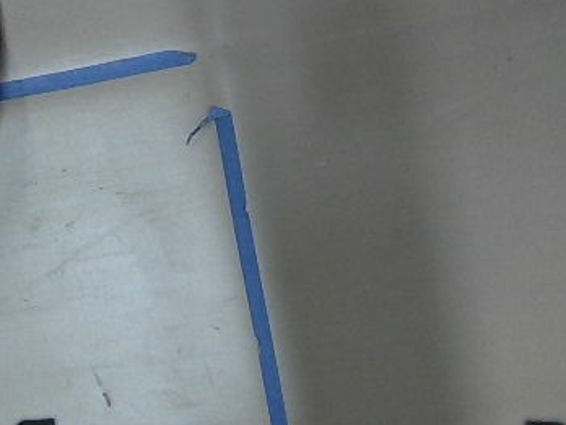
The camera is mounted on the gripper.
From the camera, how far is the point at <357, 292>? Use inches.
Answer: about 17.6 inches
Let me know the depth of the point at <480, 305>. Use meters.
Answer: about 0.453 meters
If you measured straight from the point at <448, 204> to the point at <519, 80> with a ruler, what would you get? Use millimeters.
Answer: about 77 millimeters
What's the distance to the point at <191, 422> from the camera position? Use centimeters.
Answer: about 46.2 centimeters
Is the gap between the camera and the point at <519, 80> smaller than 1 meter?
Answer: yep
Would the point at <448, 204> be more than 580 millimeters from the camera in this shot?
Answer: nope
